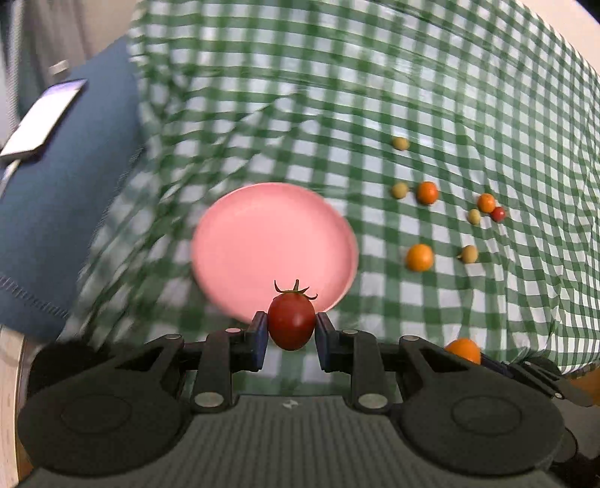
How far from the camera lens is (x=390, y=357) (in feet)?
0.303

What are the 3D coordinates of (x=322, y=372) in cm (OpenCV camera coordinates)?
(3.4, 13.8, 29.2)

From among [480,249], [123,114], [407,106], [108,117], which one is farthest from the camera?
[407,106]

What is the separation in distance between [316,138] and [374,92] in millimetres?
198

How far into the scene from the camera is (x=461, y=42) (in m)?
0.426

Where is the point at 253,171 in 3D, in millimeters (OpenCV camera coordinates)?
(-61, -122, 418)

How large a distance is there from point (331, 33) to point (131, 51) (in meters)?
0.395

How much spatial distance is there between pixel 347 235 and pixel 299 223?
6.7cm

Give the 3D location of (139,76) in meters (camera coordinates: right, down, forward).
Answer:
(-0.238, -0.272, 0.322)

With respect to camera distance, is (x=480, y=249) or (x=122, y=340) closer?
(x=122, y=340)

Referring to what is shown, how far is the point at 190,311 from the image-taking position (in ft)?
0.994

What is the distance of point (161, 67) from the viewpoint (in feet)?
1.194

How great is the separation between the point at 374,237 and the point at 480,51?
57.7 cm

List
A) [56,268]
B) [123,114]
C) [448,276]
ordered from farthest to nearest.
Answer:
[448,276] → [123,114] → [56,268]

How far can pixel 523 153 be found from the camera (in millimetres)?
487

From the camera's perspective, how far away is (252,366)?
0.099 metres

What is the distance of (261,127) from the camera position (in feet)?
1.526

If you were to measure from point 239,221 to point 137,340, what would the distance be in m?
0.200

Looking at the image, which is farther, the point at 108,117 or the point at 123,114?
the point at 123,114

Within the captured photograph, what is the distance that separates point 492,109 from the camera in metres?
0.484

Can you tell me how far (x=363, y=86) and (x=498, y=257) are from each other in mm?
436

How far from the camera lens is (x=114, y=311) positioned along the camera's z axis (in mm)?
271

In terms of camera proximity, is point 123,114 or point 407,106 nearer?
point 123,114
